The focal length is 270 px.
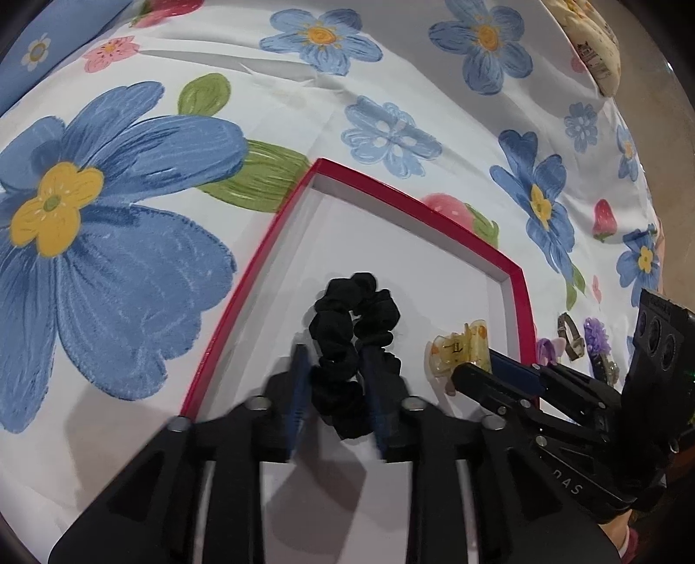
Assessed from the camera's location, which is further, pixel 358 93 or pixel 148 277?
pixel 358 93

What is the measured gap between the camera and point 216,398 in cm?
10.5

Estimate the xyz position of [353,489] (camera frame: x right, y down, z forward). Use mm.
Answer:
(9, 104, 108)

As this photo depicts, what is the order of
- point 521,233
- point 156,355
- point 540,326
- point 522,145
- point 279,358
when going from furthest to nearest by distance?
point 522,145
point 521,233
point 540,326
point 279,358
point 156,355

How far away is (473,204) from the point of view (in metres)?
0.249

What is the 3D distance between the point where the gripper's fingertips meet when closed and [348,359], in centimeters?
1.5

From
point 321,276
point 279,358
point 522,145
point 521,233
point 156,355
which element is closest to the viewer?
point 156,355

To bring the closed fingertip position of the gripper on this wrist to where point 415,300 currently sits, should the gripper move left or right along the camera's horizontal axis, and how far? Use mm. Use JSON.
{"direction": "right", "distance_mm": 55}

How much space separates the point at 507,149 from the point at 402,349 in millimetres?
383

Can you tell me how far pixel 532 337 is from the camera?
172 millimetres

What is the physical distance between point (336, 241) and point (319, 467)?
5.43 inches

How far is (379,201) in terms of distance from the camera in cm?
19.9

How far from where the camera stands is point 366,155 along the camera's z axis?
0.235 m

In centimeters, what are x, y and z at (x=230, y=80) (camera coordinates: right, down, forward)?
(-10.0, -19.7, 18.7)

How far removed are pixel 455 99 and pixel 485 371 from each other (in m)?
0.353

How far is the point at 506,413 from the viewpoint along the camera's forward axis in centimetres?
10.6

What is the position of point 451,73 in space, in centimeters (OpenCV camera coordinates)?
(15.7, -28.5, 25.0)

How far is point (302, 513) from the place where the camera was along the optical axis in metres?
0.093

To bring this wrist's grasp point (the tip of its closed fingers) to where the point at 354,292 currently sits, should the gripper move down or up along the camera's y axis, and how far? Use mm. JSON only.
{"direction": "up", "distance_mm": 31}

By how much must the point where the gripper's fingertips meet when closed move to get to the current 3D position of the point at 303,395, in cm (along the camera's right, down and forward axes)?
(-1.1, 0.5, -4.0)

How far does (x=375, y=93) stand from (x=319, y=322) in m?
0.264

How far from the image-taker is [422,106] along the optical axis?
0.873ft

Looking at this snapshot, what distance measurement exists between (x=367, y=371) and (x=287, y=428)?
0.130 ft

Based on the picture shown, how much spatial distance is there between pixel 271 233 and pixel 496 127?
389 mm

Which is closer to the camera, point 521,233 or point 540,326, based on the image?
point 540,326

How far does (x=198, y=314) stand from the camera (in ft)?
0.389

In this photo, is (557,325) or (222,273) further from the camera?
(557,325)
